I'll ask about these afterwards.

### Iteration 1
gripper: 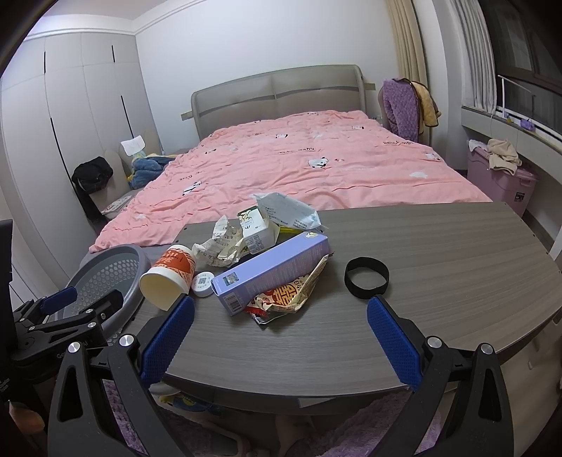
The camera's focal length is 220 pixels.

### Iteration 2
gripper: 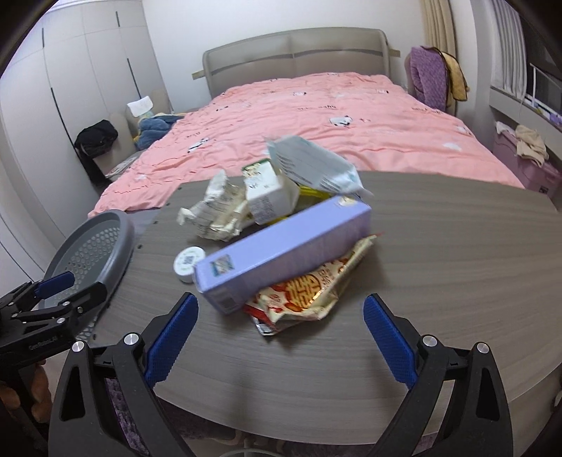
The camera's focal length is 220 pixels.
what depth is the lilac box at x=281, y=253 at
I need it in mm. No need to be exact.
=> 153 mm
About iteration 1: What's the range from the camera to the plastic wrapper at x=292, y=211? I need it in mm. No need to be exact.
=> 287 mm
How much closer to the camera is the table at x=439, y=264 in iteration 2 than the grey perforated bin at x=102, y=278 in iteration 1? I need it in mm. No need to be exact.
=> 221 mm
